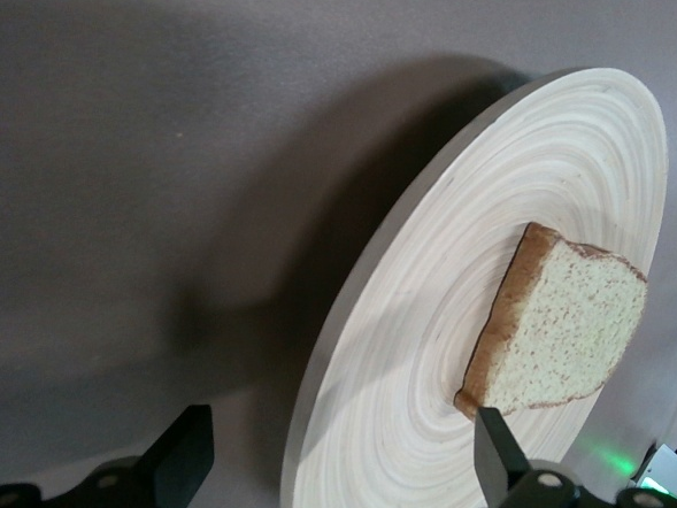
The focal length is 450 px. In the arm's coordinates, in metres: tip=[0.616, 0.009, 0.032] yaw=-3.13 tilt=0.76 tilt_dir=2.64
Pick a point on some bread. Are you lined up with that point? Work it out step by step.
Bread: at (568, 306)
Where the gripper would land if lowered vertically: (332, 423)
Offset right in the image ≈ 0.171 m
Offset up in the image ≈ -0.013 m, after correcting for the viewing angle (in raw pixels, the point is above the landing spot)
Image right, in the arm's axes = (cos(yaw), sin(yaw)) = (cos(-3.13), sin(-3.13)) = (-1.000, -0.012)
Image up, in the arm's axes = (-sin(yaw), cos(yaw)) = (0.012, -1.000)
Move = offset right × image right + offset up × image up = 0.171 × (-1.000, -0.012) + (-0.013) × (0.012, -1.000) = (-0.171, 0.011) m
Target = tip + move = (0.616, 0.009) + (-0.171, 0.011) = (0.445, 0.020) m
Length of the move = √((-0.171)² + 0.011²) = 0.171 m
Lined up (within 0.02 m)? 0.171 ≥ 0.02, so no
